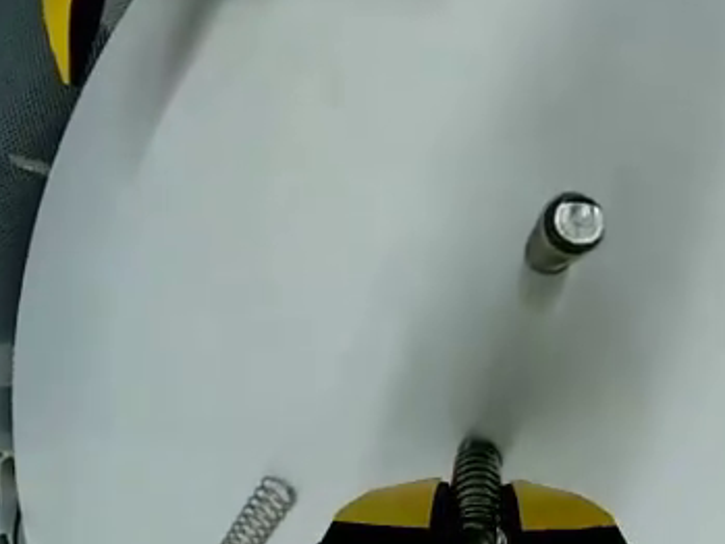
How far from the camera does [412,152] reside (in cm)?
15.7

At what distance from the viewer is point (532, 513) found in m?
0.080

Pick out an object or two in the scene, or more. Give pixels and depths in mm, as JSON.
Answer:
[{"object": "spring", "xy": [476, 484], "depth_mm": 113}]

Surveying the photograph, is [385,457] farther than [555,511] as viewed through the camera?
Yes

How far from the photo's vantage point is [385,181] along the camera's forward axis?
15.9 cm

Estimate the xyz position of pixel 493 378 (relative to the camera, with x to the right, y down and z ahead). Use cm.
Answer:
(4.4, 3.7, 14.2)

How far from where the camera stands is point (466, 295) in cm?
14.7

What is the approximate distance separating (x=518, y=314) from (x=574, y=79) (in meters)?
0.092

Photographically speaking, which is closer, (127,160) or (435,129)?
(435,129)

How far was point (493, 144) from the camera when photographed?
5.85 inches

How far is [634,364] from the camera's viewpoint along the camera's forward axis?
12.8cm

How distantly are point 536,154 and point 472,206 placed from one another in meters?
0.030

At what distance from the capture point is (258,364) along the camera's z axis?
0.168 m

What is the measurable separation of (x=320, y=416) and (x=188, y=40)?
19.5 cm

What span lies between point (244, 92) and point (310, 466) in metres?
0.158

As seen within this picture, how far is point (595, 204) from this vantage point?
0.276ft

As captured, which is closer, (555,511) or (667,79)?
(555,511)

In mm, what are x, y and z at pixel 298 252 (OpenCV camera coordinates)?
(-25, -8, 166)
